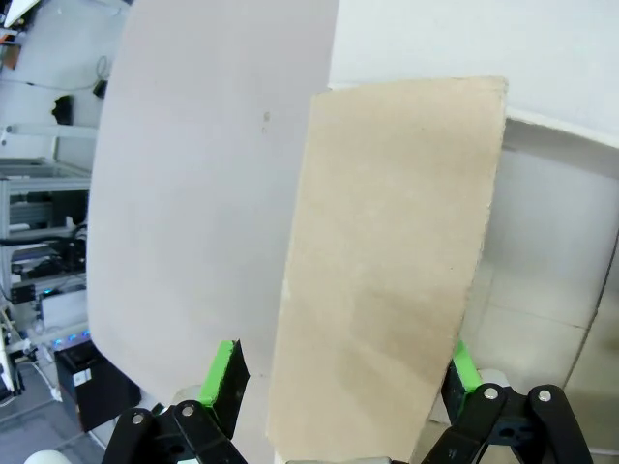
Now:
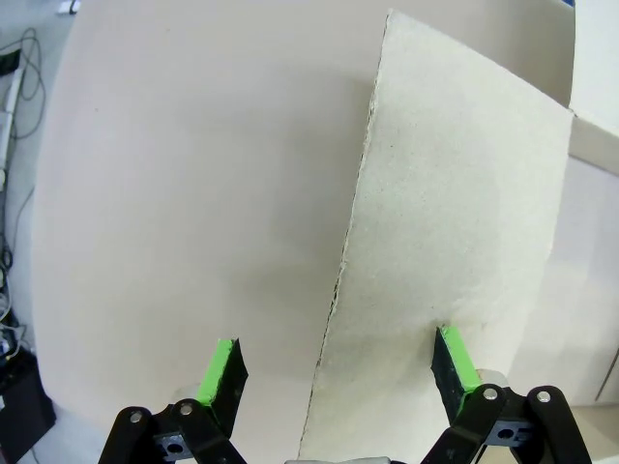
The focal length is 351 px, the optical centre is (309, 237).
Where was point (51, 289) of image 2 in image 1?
[97, 258]
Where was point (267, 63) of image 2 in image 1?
[206, 96]
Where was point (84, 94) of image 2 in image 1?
[115, 126]
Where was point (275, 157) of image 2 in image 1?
[209, 163]
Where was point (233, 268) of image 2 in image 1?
[188, 244]
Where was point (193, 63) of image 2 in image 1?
[168, 102]
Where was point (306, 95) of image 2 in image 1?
[226, 116]
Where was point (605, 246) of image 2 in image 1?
[533, 238]
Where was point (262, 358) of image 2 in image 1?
[205, 315]
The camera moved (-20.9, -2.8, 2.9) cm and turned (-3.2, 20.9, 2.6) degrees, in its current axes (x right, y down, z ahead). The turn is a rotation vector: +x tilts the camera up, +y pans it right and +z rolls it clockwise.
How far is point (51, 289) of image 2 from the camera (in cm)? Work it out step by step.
Match in image 1: (97, 258)
Lens distortion: too large to triangulate
Depth ~ 31.2 cm
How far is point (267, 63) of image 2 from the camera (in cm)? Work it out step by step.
Match in image 1: (206, 96)
Lens distortion: too large to triangulate
Depth ~ 25.6 cm
